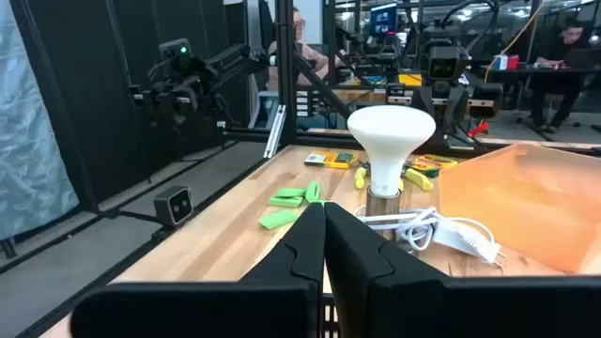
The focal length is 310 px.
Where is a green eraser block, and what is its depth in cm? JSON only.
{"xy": [285, 216], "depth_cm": 45.8}
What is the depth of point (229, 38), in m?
3.505
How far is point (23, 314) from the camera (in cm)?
134.9
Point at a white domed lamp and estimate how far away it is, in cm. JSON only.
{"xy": [391, 130], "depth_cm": 30.9}
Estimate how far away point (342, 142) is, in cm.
77.4
